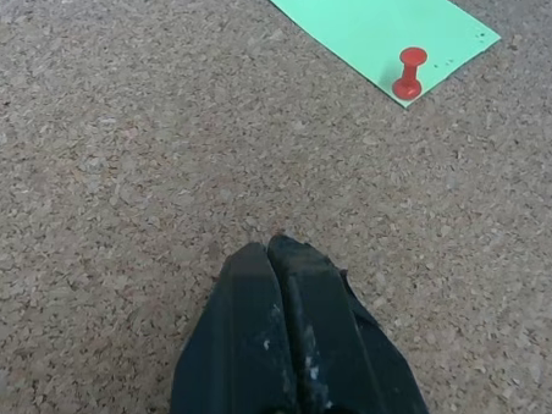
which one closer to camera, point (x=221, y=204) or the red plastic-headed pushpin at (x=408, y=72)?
Of point (x=221, y=204) and the red plastic-headed pushpin at (x=408, y=72), the one in front from the camera's view is point (x=221, y=204).
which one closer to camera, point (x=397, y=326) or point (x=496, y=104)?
Of point (x=397, y=326) and point (x=496, y=104), the one in front from the camera's view is point (x=397, y=326).
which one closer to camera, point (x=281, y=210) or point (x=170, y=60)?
Of point (x=281, y=210) and point (x=170, y=60), the one in front from the camera's view is point (x=281, y=210).
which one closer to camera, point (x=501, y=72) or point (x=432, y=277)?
Of point (x=501, y=72) and point (x=432, y=277), the one in front from the camera's view is point (x=432, y=277).
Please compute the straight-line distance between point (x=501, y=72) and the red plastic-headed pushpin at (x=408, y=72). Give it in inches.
The distance from point (x=501, y=72) to the red plastic-headed pushpin at (x=408, y=72) is 1.4 inches.
